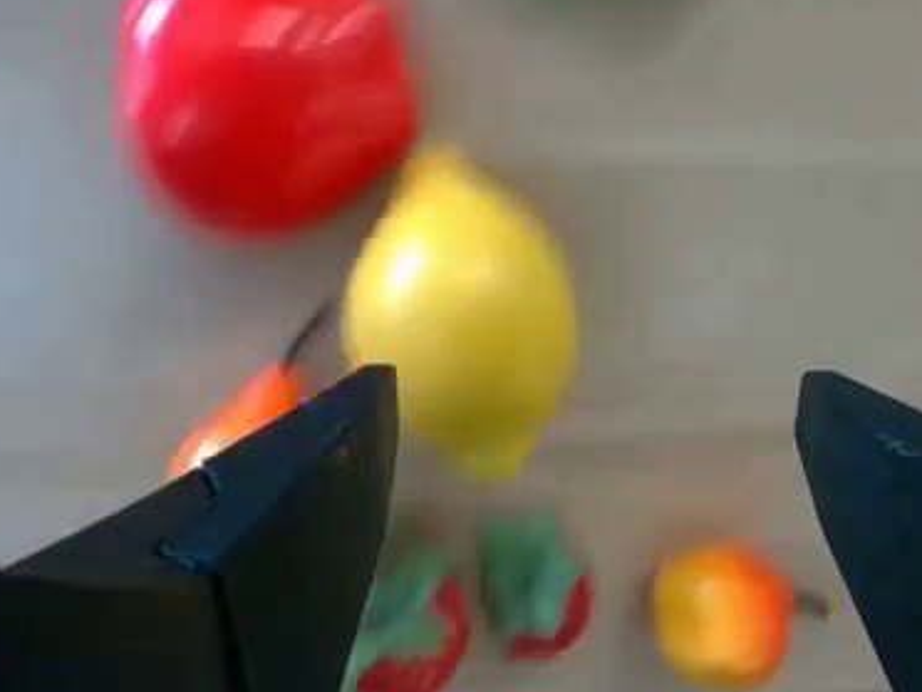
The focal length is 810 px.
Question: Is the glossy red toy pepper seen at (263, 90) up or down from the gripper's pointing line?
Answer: up

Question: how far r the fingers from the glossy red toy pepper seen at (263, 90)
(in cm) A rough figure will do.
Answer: 8 centimetres

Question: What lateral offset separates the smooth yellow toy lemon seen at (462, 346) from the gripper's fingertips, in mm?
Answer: 20 millimetres to the left

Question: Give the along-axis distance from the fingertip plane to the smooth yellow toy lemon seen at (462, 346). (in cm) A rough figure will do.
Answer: 3 centimetres

